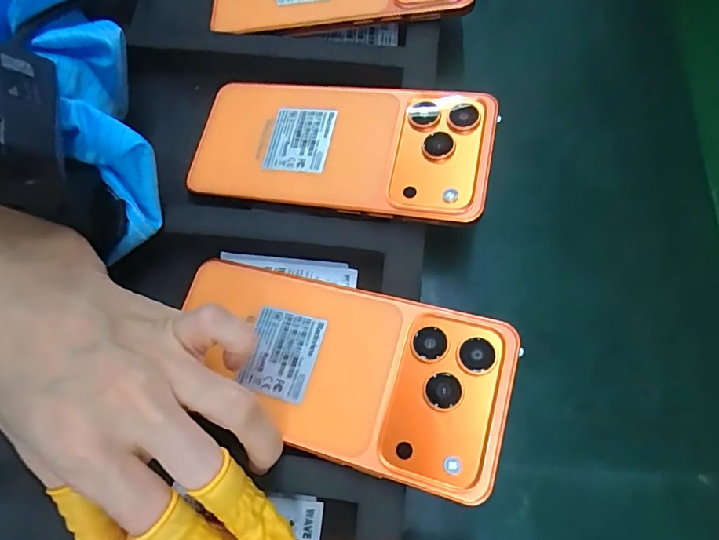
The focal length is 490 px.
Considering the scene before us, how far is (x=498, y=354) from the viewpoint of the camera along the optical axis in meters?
0.21

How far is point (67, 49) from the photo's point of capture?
22.3 centimetres

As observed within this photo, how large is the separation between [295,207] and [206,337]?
0.09m

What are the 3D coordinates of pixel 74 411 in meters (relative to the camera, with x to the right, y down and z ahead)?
(-0.100, 0.049, 0.169)

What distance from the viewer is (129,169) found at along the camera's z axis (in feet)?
0.77

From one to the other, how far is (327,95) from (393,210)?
85mm

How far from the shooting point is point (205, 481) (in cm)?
17.3

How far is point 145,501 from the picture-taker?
0.17 m

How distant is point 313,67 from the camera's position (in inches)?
11.33

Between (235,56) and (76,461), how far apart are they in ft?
0.76

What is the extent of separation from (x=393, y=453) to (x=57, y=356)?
13.5 cm

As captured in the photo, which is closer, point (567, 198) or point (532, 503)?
point (532, 503)

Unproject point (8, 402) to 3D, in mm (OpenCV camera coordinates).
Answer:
(-127, 48, 175)

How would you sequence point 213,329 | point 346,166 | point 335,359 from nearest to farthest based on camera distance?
1. point 213,329
2. point 335,359
3. point 346,166

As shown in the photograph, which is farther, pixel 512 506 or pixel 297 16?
pixel 297 16

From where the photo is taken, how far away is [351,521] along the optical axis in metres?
0.23

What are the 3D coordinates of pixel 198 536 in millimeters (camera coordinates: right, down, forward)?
(-59, 98, 178)

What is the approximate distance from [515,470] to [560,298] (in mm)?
95

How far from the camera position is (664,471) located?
0.776 feet

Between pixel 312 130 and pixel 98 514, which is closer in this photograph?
pixel 98 514

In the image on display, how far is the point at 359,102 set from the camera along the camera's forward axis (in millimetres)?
272

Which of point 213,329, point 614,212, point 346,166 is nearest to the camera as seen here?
point 213,329

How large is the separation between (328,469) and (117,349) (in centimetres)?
10.2
